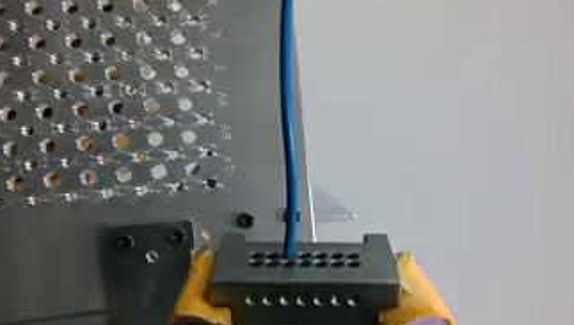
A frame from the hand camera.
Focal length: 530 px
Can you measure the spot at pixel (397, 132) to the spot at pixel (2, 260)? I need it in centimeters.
26.4 cm
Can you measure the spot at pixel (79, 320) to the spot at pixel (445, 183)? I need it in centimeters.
26.0 cm
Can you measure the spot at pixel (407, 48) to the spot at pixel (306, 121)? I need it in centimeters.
9.1 cm
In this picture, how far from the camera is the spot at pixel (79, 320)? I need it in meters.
Approximately 0.313 m.
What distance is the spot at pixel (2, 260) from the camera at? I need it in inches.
Roughly 12.1 in.
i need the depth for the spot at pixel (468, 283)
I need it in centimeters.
Depth: 38.9 cm.
